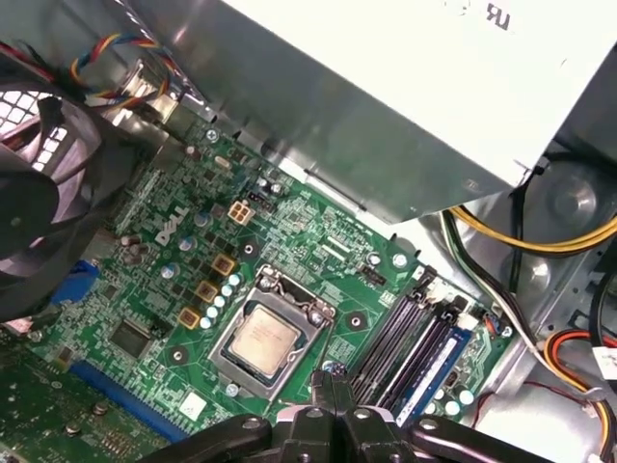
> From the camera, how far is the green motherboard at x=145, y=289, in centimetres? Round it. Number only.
23
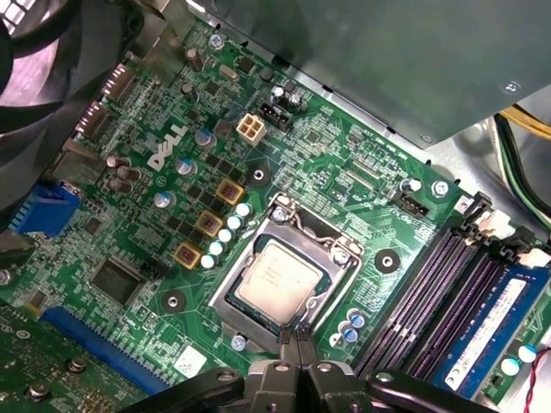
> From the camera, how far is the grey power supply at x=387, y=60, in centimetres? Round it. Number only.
13
